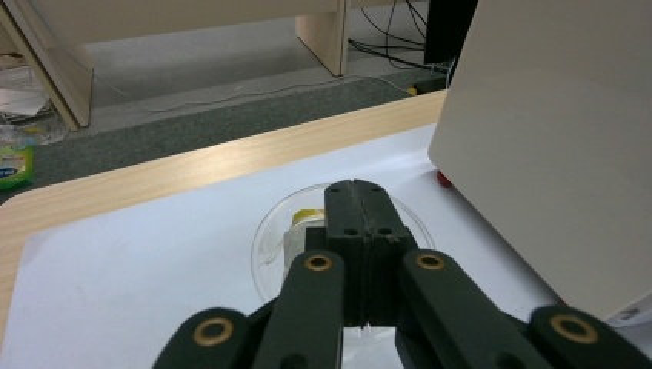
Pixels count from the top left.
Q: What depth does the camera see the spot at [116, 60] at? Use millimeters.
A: 1769 mm
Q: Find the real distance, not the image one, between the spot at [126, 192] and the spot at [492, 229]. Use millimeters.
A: 306 mm
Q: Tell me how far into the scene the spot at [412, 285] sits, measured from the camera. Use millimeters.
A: 67 mm
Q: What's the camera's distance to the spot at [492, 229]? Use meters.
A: 0.252 m
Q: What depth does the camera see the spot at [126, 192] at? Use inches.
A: 11.5 in
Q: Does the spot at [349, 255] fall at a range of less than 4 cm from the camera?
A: nope
